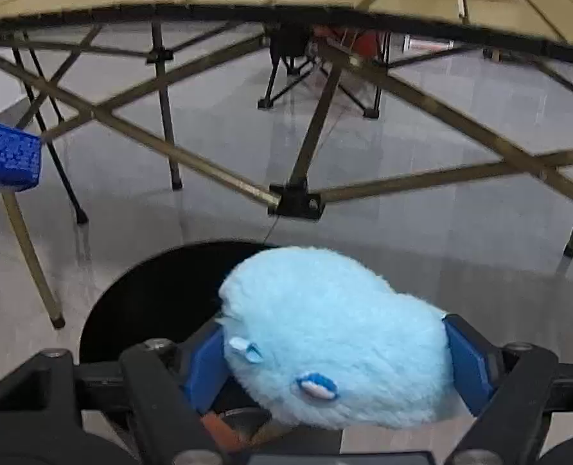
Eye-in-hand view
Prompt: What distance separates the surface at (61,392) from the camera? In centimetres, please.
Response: 8 centimetres

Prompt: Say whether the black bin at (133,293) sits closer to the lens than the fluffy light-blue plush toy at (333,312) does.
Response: No

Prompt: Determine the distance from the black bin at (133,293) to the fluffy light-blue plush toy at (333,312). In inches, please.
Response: 13 inches

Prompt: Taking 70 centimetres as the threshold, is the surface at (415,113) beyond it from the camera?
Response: Yes

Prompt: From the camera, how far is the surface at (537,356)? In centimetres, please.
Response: 9 centimetres

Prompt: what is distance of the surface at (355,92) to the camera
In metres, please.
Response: 1.46 metres

